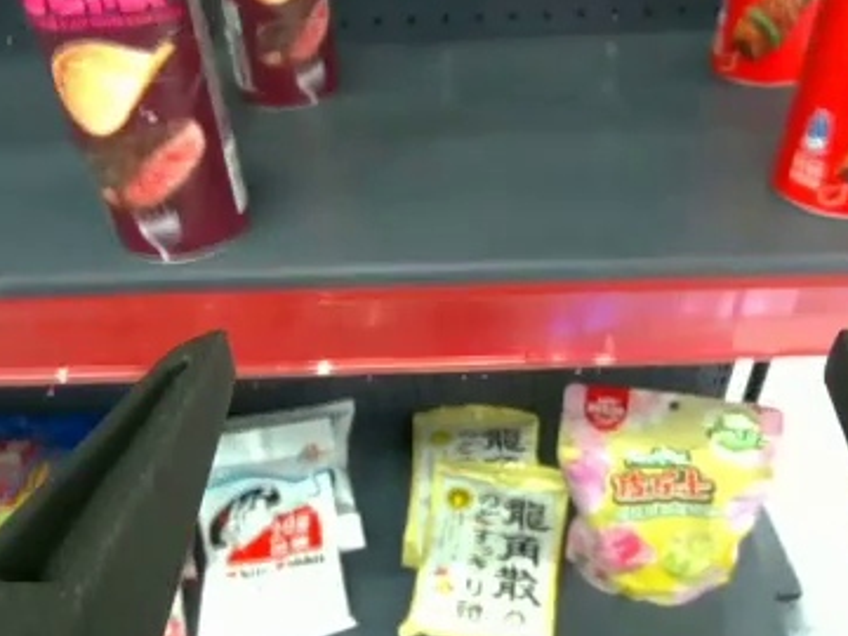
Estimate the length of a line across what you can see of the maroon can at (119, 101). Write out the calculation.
Actual span ~ 6.1 cm
Edges: (69, 121), (207, 68)
Span in pixels = sqrt((207 - 69)**2 + (121 - 68)**2) = 148 px
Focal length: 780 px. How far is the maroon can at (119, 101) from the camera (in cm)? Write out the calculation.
Distance from the camera = focal length * actual span / span in pixels = 780 * 6.1 / 148 = 32.1 cm
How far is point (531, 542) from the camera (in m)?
0.71
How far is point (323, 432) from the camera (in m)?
0.76
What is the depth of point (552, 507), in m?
0.74
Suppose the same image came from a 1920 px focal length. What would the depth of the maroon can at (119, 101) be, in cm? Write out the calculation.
Distance from the camera = focal length * actual span / span in pixels = 1920 * 6.1 / 148 = 79.1 cm
